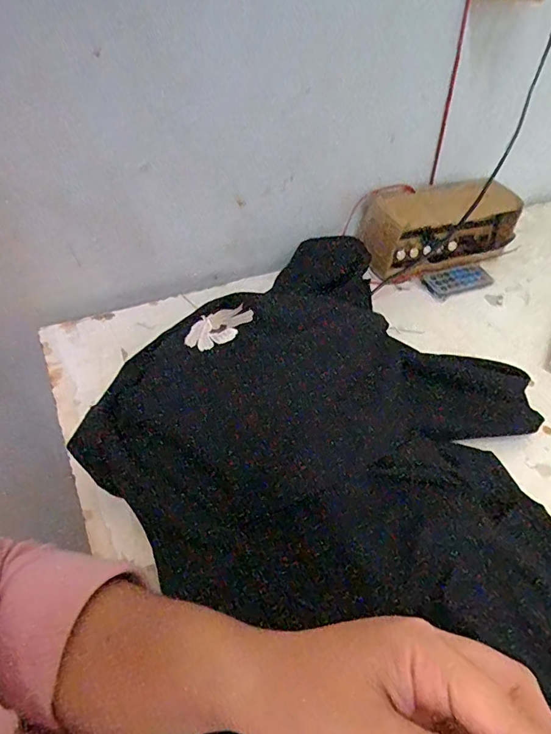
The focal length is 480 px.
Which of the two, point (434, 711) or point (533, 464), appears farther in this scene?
point (533, 464)

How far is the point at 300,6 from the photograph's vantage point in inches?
14.98

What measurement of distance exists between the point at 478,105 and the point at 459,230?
0.14 metres

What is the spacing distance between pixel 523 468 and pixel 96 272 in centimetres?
45.0

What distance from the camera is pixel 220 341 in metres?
0.40

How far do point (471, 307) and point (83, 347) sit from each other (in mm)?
420

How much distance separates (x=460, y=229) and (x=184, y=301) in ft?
1.12

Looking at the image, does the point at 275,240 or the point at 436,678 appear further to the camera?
the point at 275,240

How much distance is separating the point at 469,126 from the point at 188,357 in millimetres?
438

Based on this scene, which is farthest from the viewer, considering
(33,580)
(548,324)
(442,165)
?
(442,165)

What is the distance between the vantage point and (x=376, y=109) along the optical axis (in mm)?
493

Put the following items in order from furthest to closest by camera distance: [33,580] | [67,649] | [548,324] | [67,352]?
[548,324] → [67,352] → [33,580] → [67,649]

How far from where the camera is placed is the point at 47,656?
23.5 cm

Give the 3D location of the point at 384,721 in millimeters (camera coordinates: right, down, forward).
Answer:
(37, 122, 163)

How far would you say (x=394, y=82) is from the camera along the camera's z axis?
48.1cm

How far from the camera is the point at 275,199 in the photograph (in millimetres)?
514

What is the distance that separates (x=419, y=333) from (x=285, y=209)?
20.1 centimetres

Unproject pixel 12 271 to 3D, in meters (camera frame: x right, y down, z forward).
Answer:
(-0.259, -0.094, 0.468)

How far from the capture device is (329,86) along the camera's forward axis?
1.466 feet

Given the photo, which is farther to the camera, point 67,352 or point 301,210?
point 301,210

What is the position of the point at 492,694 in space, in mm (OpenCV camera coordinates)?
(78, 118, 171)

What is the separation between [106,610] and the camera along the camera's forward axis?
0.25m

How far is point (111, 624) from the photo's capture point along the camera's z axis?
0.24 meters
